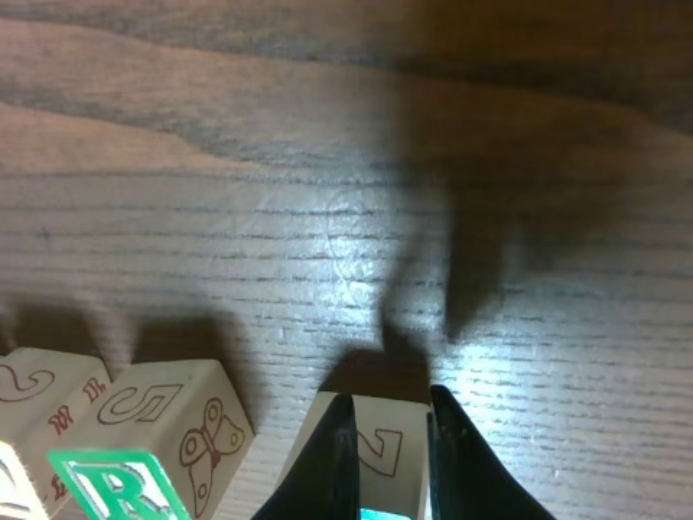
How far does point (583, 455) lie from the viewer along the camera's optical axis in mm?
109

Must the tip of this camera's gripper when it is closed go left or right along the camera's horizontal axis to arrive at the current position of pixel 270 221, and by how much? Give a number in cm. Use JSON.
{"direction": "left", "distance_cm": 2.3}

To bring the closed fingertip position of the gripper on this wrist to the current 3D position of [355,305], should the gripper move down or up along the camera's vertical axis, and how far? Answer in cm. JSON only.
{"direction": "up", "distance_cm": 2.4}

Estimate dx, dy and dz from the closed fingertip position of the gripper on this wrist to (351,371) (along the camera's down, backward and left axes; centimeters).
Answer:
(-0.7, -2.1, 0.5)

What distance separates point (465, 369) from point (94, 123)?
0.320ft

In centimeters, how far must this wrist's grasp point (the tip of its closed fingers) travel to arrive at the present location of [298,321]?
3.2

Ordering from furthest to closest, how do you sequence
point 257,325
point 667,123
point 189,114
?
point 257,325
point 189,114
point 667,123

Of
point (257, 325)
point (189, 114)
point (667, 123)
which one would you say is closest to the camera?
point (667, 123)

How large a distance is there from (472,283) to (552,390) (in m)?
0.033

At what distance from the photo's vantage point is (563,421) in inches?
4.16

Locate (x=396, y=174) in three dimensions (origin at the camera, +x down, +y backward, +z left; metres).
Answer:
(-0.017, -0.090, -0.010)

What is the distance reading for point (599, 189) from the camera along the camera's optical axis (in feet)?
0.267

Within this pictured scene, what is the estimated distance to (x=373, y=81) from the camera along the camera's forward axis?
3.30 inches

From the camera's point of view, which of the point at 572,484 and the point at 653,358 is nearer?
the point at 653,358

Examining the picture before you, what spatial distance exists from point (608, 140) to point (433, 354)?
0.057 m

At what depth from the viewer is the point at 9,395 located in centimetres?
12.5

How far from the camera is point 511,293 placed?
9.5 cm

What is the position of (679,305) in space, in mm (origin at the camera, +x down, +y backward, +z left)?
(9, -87, -65)

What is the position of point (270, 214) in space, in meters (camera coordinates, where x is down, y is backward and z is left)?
(-0.010, -0.102, 0.016)

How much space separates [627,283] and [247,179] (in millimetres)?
79

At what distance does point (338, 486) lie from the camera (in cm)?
6.5

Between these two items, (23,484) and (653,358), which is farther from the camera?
(23,484)

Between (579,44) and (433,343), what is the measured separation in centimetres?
6.5

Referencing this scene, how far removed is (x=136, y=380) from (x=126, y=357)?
0.44 inches

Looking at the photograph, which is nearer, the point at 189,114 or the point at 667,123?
the point at 667,123

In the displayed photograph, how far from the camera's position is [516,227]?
0.290 ft

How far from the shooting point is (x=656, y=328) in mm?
90
